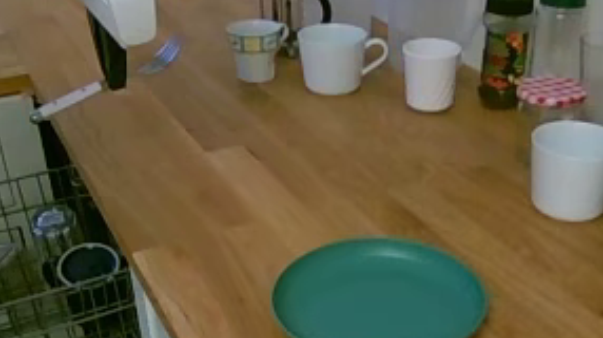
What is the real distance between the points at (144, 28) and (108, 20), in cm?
4.2
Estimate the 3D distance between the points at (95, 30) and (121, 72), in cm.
5.3
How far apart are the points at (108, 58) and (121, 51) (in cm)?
1.6
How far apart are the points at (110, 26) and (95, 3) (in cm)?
3.7
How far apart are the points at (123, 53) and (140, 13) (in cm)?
12.1
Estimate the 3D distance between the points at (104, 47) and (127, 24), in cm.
11.2
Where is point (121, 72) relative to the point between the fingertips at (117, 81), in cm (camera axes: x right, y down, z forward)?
1.0, -0.6, -1.7
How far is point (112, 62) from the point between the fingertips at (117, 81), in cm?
3.8
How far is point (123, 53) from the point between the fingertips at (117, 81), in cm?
4.6
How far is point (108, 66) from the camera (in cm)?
90.8
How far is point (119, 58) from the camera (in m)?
0.908
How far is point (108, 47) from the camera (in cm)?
88.9
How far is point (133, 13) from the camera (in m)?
0.793
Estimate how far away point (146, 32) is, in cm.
81.1
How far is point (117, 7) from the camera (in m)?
0.780
